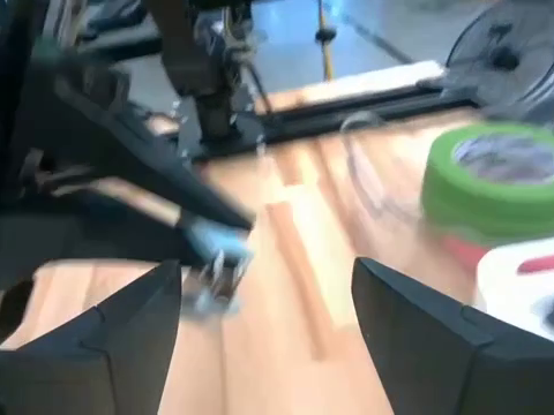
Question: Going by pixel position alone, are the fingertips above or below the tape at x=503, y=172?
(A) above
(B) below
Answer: (B)

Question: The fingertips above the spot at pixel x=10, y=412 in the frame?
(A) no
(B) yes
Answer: (B)

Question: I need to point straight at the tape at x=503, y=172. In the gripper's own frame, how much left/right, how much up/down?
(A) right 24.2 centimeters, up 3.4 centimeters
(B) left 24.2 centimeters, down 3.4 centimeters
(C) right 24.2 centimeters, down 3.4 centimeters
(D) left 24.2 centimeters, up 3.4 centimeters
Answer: (C)

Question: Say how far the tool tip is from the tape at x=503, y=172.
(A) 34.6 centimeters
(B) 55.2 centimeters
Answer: (A)

